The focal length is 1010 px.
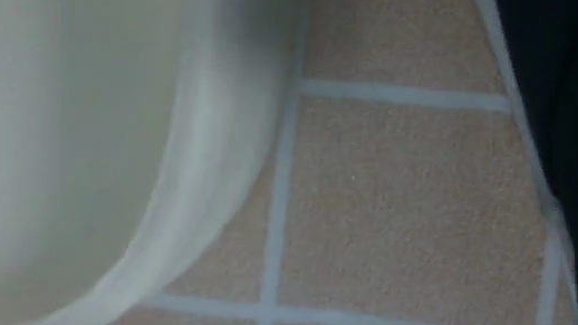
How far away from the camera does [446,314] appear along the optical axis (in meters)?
0.173

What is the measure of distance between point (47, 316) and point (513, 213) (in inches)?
3.09

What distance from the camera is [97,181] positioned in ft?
0.490

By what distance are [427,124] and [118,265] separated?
5.9 centimetres

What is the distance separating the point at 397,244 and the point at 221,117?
0.046 metres

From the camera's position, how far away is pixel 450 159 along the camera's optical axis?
0.170 meters

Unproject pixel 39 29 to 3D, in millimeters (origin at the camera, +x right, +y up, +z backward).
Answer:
(-38, 20, -151)

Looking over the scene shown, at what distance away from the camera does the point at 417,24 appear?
6.63 inches

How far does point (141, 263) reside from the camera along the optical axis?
0.465 ft

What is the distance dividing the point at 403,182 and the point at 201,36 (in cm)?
5.1

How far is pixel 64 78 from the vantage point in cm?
15.1

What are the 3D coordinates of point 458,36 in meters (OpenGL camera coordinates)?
(0.028, 0.021, -0.168)

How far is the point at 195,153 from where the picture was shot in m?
0.139

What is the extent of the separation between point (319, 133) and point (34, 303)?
55mm

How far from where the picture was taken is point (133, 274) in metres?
0.142

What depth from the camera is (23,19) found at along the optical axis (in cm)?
15.1

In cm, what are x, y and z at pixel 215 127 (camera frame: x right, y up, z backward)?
(-1.0, 0.5, -14.1)

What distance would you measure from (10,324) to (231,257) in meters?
0.042
